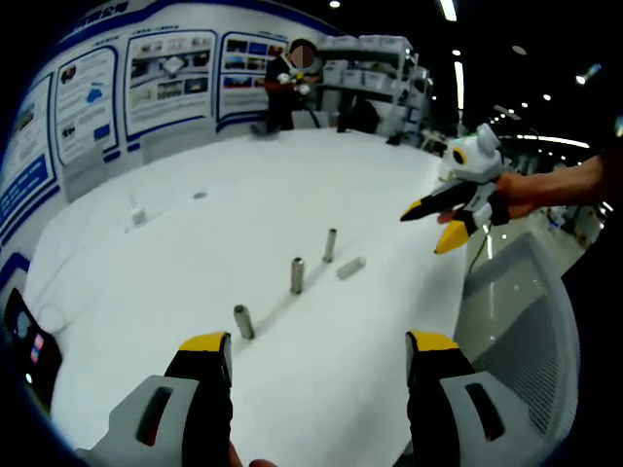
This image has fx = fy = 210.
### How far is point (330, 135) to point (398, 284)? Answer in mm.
1239 millimeters

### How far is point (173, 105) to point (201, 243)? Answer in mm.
1981 millimeters

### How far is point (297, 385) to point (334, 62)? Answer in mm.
3322 millimeters

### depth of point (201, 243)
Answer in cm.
32.4 centimeters

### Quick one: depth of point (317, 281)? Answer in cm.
29.1 centimeters

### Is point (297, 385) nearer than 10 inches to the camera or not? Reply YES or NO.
YES

